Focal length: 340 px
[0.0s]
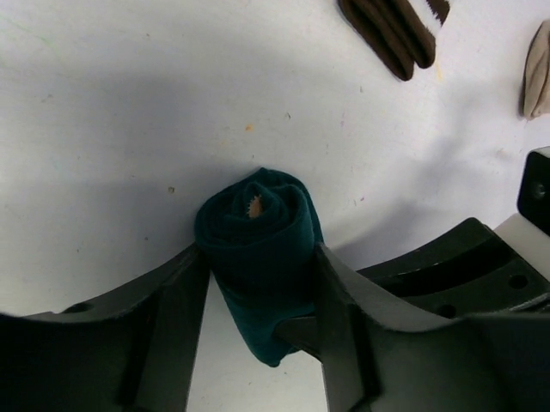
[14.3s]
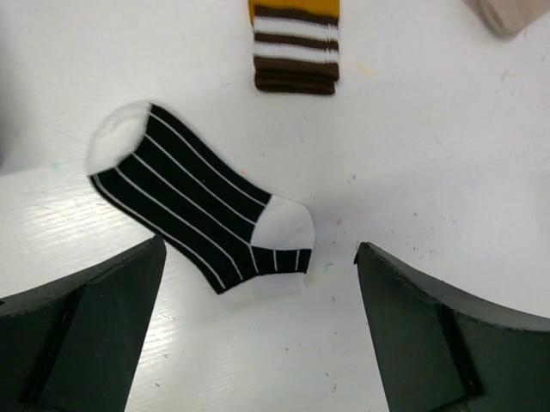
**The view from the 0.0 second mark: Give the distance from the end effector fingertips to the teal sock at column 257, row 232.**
0.018 m.

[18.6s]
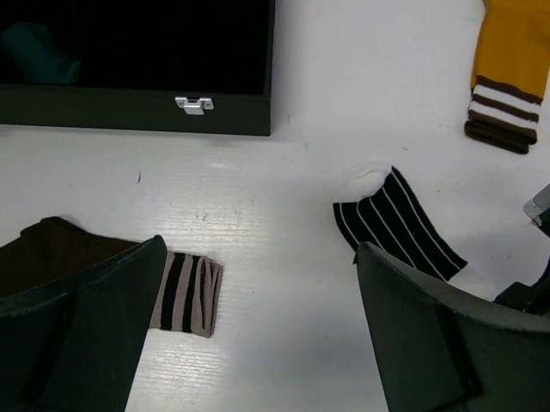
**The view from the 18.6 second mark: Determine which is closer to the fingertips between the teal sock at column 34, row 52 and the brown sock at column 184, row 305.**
The brown sock is closer.

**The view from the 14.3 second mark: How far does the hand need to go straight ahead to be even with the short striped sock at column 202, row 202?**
That'd be 0.091 m.

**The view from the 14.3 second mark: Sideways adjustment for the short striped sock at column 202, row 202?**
About 0.052 m left.

